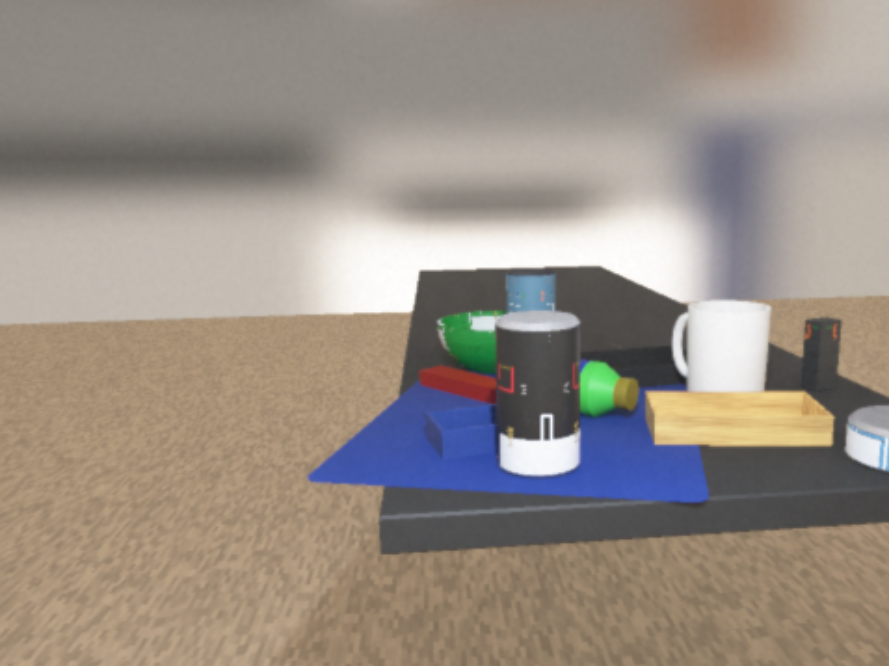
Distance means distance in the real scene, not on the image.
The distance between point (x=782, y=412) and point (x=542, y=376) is 29 cm.
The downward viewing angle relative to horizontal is 11 degrees.
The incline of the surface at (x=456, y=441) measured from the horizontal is 90 degrees.
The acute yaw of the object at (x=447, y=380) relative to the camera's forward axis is 40 degrees.
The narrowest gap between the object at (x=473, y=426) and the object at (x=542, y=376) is 1 cm.
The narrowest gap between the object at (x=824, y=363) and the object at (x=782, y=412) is 11 cm.
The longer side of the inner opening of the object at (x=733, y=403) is 14 cm.
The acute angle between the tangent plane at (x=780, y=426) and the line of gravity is 2 degrees.
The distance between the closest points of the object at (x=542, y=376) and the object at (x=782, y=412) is 8 cm.
